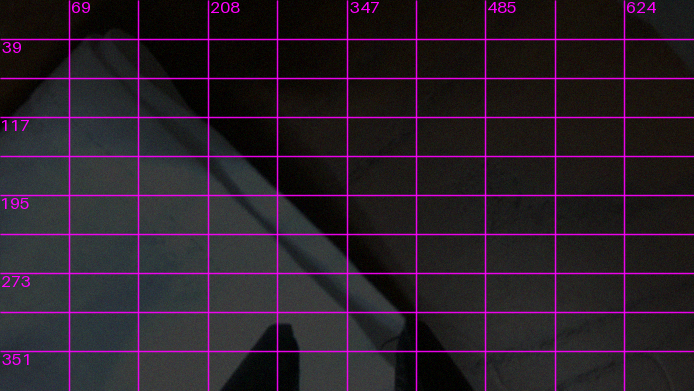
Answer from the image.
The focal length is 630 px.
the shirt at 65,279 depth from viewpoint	0.146 m
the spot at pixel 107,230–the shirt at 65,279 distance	0.016 m
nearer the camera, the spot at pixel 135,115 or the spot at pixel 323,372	the spot at pixel 135,115
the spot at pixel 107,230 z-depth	0.142 m
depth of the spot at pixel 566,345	0.160 m
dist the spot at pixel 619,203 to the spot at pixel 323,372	0.080 m
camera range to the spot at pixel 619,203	0.147 m
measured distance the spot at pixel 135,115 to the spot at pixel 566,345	0.117 m
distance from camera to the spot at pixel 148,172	0.136 m
